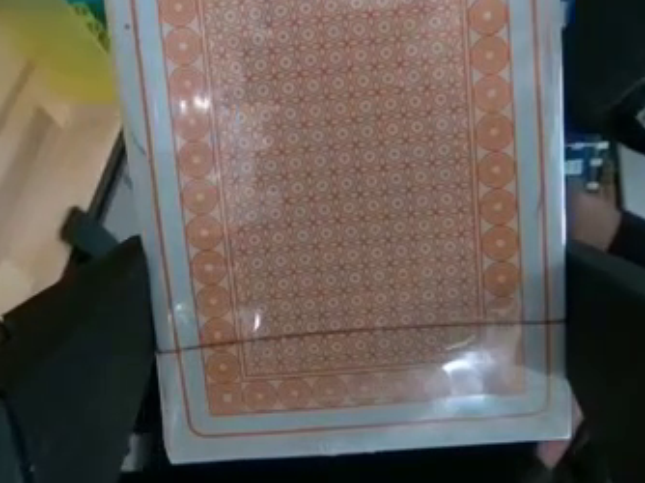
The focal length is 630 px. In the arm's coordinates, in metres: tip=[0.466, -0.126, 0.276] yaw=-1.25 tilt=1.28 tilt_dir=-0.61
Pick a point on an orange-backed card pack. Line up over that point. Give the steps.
Orange-backed card pack: at (346, 136)
Going straight down, the gripper lands: left of the picture
Gap right in the picture: about -0.022 m (as if seen from straight overhead; perspective puts the point's pixel right of the landing spot)
Gap up in the picture: about 0.018 m
Picture right, in the arm's axes = (cos(yaw), sin(yaw)) = (cos(-1.25), sin(-1.25)) = (0.315, -0.949)
Picture up, in the arm's axes = (-sin(yaw), cos(yaw)) = (0.949, 0.315)
Move = gap right * picture right + gap up * picture up = -0.022 * (0.315, -0.949) + 0.018 * (0.949, 0.315) = (0.010, 0.027) m
Target = tip + move = (0.466, -0.126) + (0.010, 0.027) = (0.476, -0.099) m
Distance to move = sqrt(0.010^2 + 0.027^2) = 0.029 m
Already lined up (within 0.02 m)? 0.029 >= 0.02, so no
